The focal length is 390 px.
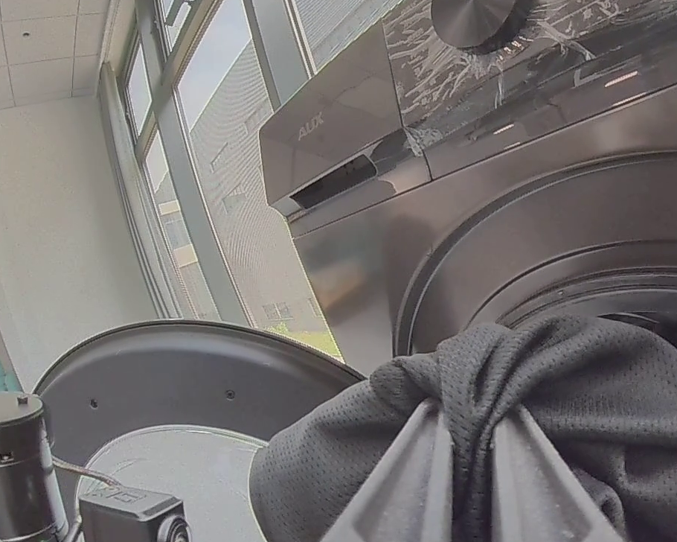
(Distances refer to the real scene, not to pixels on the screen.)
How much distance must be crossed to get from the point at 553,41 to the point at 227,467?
1.238 ft

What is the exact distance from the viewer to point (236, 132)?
73.40 inches

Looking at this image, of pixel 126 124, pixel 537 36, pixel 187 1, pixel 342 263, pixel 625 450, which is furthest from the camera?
pixel 126 124

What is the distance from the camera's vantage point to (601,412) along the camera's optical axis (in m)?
0.071

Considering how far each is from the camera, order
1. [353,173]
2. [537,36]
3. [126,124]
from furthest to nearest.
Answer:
1. [126,124]
2. [353,173]
3. [537,36]

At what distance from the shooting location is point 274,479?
0.100 meters

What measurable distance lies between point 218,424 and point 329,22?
4.180ft

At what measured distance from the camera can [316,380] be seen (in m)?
0.327

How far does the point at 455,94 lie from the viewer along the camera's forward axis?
192mm

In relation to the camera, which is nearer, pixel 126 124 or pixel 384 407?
pixel 384 407

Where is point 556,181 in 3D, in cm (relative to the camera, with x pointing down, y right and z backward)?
(-4.5, 11.3, -17.7)

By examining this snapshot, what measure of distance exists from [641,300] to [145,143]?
3.671 meters

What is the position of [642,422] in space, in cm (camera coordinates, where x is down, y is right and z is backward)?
(3.7, 6.2, -6.5)

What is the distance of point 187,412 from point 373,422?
0.285m

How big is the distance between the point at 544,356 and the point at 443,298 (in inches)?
8.22

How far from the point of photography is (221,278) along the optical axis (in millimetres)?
2488

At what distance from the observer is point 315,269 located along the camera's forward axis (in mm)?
398

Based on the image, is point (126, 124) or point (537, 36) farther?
point (126, 124)

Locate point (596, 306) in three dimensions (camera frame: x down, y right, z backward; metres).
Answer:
(0.026, 0.142, -0.188)

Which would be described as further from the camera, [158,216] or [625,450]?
[158,216]

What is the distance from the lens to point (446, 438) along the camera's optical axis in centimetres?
7.1

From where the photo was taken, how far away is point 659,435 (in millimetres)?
63
